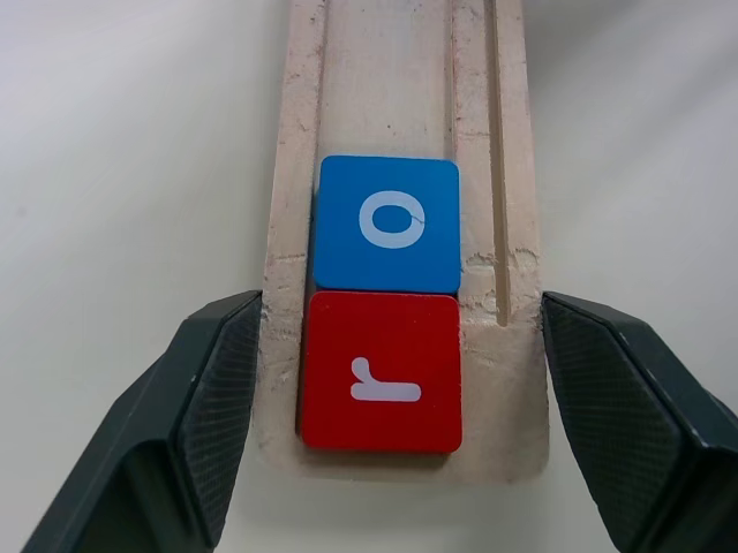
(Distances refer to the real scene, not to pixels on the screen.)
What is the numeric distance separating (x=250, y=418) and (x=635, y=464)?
6.9cm

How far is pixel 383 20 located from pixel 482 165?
0.051m

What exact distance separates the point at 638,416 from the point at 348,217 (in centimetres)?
6.5

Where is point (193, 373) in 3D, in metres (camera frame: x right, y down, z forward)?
(-0.025, 0.014, 0.066)

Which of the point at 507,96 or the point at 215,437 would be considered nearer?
the point at 215,437

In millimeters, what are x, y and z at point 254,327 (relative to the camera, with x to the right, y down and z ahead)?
(-24, 10, 95)

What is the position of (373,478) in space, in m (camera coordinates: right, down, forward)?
(0.001, 0.043, 0.097)

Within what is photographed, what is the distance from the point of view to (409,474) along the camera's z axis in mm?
97

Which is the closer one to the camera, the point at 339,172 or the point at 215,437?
the point at 215,437

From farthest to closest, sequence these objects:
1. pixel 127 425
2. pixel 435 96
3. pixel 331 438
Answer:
pixel 435 96 > pixel 331 438 > pixel 127 425

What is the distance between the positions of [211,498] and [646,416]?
0.215 feet

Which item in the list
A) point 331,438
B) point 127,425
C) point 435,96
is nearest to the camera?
point 127,425

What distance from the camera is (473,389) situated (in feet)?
0.313

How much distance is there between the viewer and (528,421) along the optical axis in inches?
3.63

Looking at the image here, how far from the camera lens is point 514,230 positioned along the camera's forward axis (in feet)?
0.338

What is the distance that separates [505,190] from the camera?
0.105m

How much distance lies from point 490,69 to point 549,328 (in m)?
0.072

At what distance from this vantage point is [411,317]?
0.302 ft

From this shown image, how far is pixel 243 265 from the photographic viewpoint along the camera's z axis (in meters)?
0.123

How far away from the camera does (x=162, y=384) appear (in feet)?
0.212

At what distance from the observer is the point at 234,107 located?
5.37 inches

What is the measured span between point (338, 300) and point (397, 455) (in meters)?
0.036
